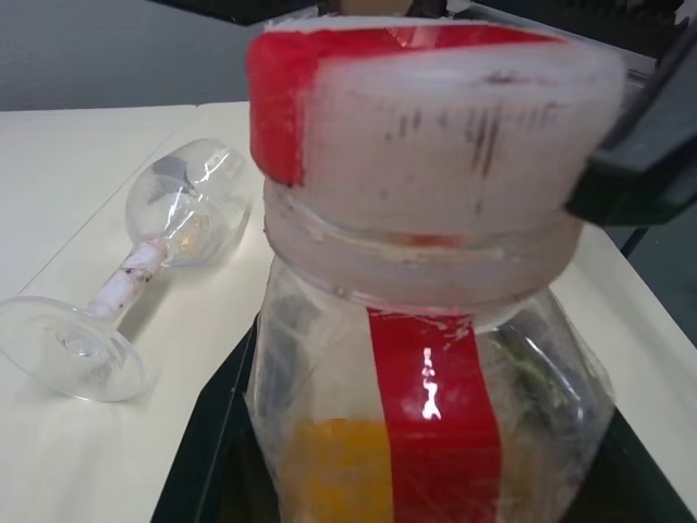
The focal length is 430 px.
<question>Is the spot at [639, 353] further away from the camera than the spot at [121, 190]?
A: Yes
B: No</question>
<answer>B</answer>
<question>Is the spot at [168, 134] further away from the camera than the spot at [445, 186]?
A: No
B: Yes</question>
<answer>B</answer>
<question>Is the spot at [198, 242] further away from the camera than the spot at [674, 360]?
A: No
B: Yes</question>
<answer>B</answer>
<question>What's the camera's distance to the spot at [72, 486]?
A: 4.8 inches
B: 7.5 inches</question>
<answer>B</answer>
